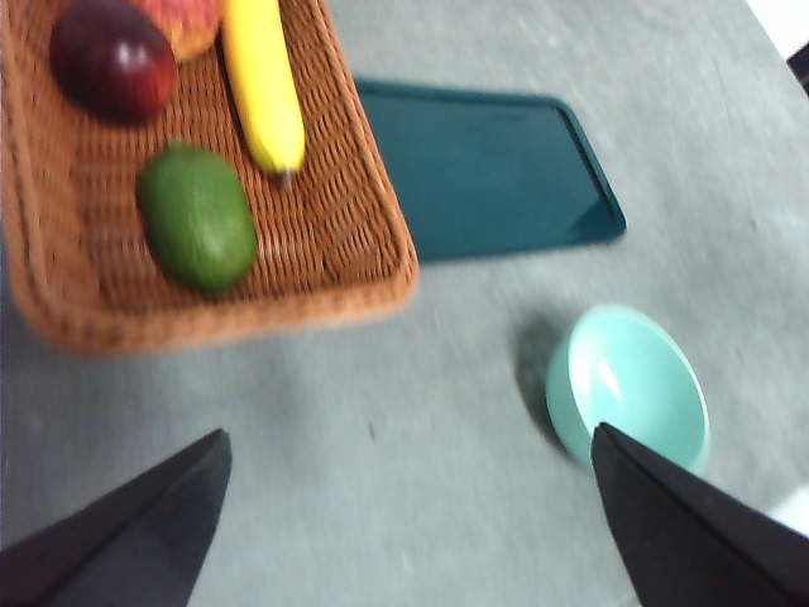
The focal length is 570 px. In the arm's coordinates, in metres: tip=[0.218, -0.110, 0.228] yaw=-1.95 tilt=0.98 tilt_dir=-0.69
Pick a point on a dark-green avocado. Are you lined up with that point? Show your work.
Dark-green avocado: at (196, 218)
Where the gripper would land if lowered straight down: (243, 568)
Error right in the image ≈ -0.059 m
Error up in the image ≈ 0.148 m
Image right, in the arm's axes = (cos(yaw), sin(yaw)) = (cos(-1.95), sin(-1.95)) = (-0.370, -0.929)
Image up, in the arm's axes = (-sin(yaw), cos(yaw)) = (0.929, -0.370)
Move = error right * image right + error up * image up = -0.059 * (-0.370, -0.929) + 0.148 * (0.929, -0.370) = (0.159, 0.000) m
New position = tip + move = (0.218, -0.110) + (0.159, 0.000) = (0.377, -0.110) m
Length of the move = sqrt(0.159^2 + 0.000^2) = 0.159 m
Lined up (within 0.02 m)? 0.159 >= 0.02, so no
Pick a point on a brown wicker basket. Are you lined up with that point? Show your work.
Brown wicker basket: at (341, 240)
Where the gripper would land if lowered straight down: (243, 568)
Error right in the image ≈ 0.025 m
Error up in the image ≈ 0.185 m
Image right, in the arm's axes = (cos(yaw), sin(yaw)) = (cos(-1.95), sin(-1.95)) = (-0.370, -0.929)
Image up, in the arm's axes = (-sin(yaw), cos(yaw)) = (0.929, -0.370)
Move = error right * image right + error up * image up = 0.025 * (-0.370, -0.929) + 0.185 * (0.929, -0.370) = (0.163, -0.092) m
New position = tip + move = (0.218, -0.110) + (0.163, -0.092) = (0.381, -0.202) m
Length of the move = sqrt(0.163^2 + (-0.092)^2) = 0.187 m
Lined up (within 0.02 m)? 0.187 >= 0.02, so no
